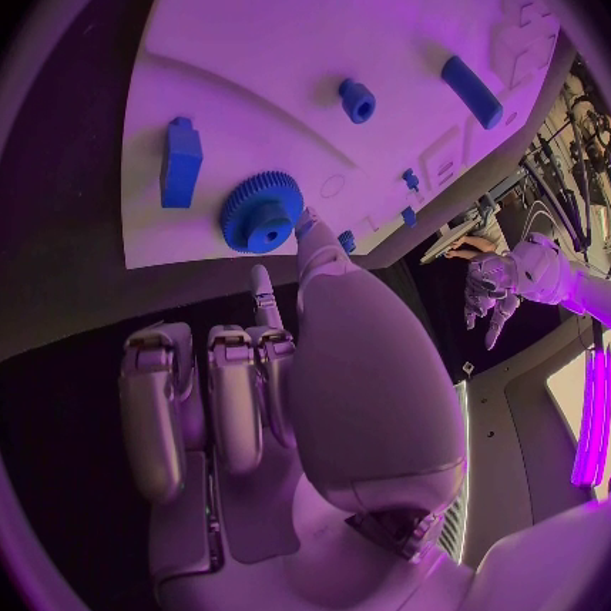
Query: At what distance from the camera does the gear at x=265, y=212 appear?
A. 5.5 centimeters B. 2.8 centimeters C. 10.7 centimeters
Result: C
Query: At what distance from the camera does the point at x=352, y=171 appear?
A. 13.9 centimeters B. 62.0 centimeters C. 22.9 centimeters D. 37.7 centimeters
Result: A
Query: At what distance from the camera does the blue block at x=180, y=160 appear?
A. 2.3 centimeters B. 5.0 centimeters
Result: B
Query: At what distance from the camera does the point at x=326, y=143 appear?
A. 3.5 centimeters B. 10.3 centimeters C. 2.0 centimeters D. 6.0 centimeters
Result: B
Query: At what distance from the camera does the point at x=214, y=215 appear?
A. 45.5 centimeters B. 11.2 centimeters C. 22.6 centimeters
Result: B
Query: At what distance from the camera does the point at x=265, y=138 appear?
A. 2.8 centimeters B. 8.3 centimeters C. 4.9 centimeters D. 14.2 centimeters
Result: B
